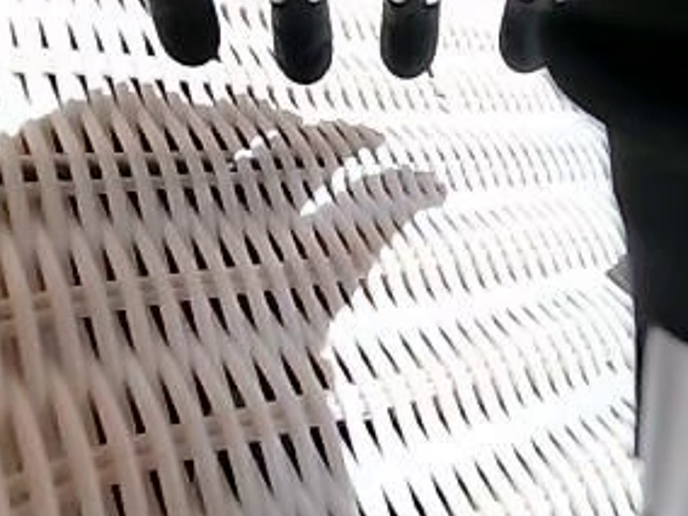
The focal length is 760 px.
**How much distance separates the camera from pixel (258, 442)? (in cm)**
11.8 cm

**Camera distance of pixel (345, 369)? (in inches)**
5.4 in

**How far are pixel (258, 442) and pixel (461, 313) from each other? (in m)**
0.060 m

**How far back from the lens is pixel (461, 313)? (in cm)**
16.1 cm

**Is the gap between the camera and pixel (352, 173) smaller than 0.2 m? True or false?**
true

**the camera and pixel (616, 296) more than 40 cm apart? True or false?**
false

